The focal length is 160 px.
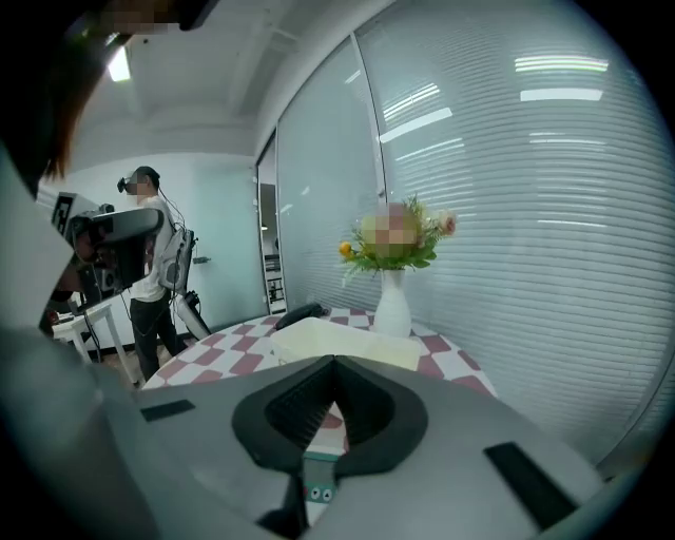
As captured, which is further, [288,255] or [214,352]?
[288,255]

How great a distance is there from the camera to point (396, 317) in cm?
37.7

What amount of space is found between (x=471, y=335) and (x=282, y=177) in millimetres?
1606

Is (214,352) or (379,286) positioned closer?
(214,352)

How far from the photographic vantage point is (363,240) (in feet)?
1.31

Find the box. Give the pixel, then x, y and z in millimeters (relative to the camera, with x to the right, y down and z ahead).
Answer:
[338,340], at (3, 138, 327)

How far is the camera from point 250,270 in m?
2.06

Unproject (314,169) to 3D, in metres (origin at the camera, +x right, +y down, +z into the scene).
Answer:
(-0.130, -0.636, 0.847)

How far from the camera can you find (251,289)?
2088 mm

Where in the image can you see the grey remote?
(316, 487)

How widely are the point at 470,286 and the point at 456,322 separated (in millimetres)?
124

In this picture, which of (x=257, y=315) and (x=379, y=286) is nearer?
(x=379, y=286)

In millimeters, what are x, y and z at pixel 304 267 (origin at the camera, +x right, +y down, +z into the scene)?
(-230, -57, 1118)

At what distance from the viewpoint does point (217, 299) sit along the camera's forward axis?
1.81m

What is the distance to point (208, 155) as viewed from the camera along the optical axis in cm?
151.6

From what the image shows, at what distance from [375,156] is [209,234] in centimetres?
212.8

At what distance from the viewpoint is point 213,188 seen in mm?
1647

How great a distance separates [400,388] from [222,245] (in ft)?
7.72

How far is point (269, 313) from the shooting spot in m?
2.28
